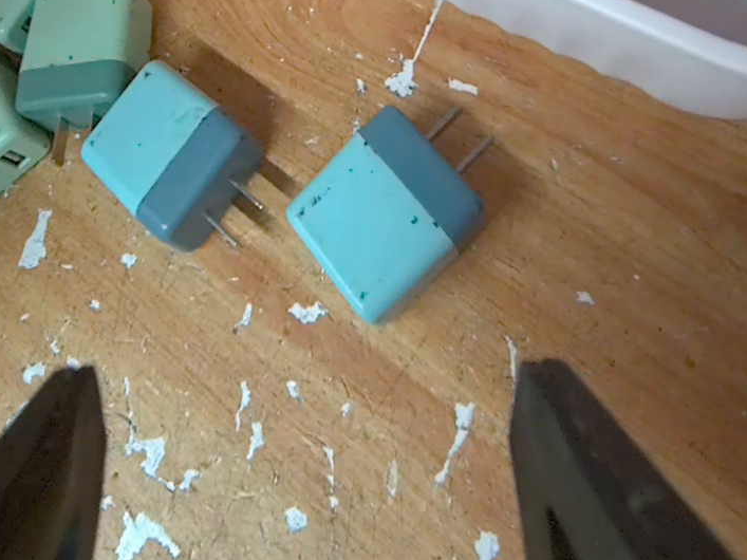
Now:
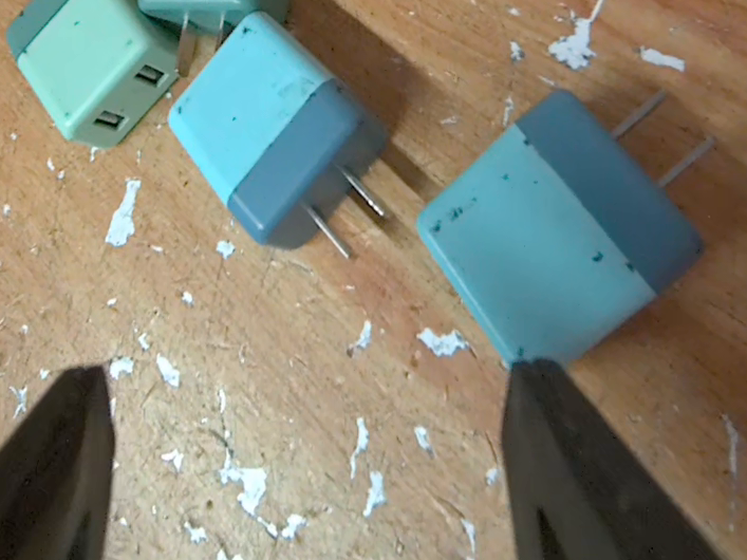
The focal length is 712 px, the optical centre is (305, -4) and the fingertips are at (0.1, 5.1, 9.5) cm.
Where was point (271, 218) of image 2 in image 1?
[173, 221]
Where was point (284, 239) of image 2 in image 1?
[184, 239]
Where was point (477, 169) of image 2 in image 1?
[330, 168]
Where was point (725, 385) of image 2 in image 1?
[507, 315]
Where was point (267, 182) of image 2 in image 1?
[168, 193]
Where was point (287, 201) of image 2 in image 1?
[186, 207]
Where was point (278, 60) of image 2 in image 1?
[175, 95]
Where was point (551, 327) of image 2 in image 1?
[387, 285]
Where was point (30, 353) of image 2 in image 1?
out of view
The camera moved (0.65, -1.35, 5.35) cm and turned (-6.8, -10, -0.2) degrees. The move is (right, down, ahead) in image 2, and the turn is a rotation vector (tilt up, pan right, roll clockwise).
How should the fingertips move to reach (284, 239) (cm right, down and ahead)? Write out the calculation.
Match in image 1: (184, 239)
Lens distortion: small
Without the rotation = (184, 239) rotated by (6.8, 10, 0.2) degrees = (311, 145)
Shift in y = 145 - 239 = -94 px
Pixels from centre = 145 - (-4) = 149 px
Depth = (focal length * move down - pixels from centre * move ahead) / shift = (712 * (-1.35) - 149 * 5.35) / (-94) = (-961.2 - 797.15) / (-94) = -1758.35 / (-94) = 18.7 cm
Right of the camera ~ -0.5 cm
Down from the camera ~ 6.0 cm
Offset = (right, down, depth) - fingertips = (-0.5, 6.0, 18.7) - (0.1, 5.1, 9.5) = (-0.6, 0.9, 9.2) cm
Between the fingers? no
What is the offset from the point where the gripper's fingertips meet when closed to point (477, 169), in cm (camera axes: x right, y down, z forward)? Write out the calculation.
Match in image 1: (330, 168)
Lens distortion: small
Without the rotation = (330, 168) rotated by (6.8, 10, 0.2) degrees = (454, 83)
Shift in y = 83 - 169 = -86 px
Pixels from centre = 83 - (-4) = 87 px
Depth = (focal length * move down - pixels from centre * move ahead) / shift = (712 * (-1.35) - 87 * 5.35) / (-86) = (-961.2 - 465.45) / (-86) = -1426.65 / (-86) = 16.6 cm
Right of the camera ~ 4.0 cm
Down from the camera ~ 3.8 cm
Offset = (right, down, depth) - fingertips = (4.0, 3.8, 16.6) - (0.1, 5.1, 9.5) = (3.9, -1.3, 7.1) cm
Between the fingers? no
